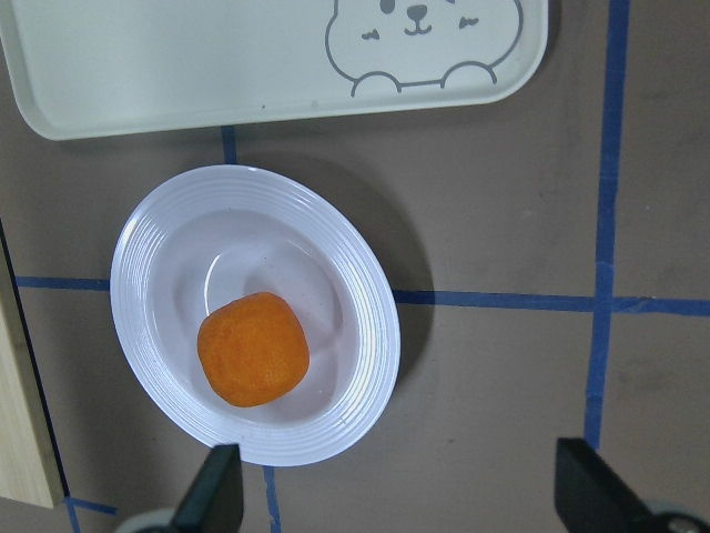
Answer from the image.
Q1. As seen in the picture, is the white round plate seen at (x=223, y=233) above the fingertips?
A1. yes

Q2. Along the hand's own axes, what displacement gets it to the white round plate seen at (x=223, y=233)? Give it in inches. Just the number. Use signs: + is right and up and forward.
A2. -4.2, 2.5, 8.0

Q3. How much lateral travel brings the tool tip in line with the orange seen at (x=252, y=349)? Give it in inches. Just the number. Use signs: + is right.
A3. -3.0

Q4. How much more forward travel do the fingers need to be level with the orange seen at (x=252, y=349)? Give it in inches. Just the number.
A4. 6.2

